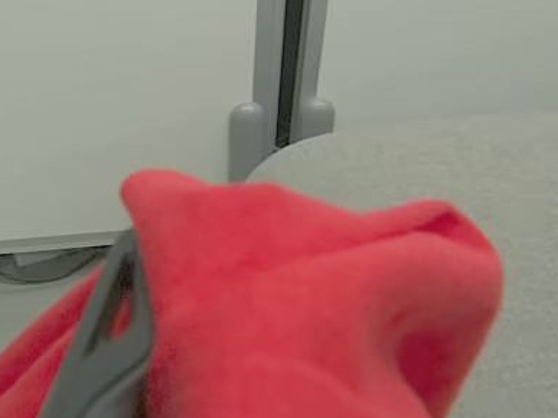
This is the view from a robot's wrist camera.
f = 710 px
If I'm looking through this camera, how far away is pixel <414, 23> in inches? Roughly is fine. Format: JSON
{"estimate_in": 31}
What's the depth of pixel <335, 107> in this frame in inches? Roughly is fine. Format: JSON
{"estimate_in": 32}
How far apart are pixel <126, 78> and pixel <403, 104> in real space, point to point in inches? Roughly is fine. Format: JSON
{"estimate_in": 13}
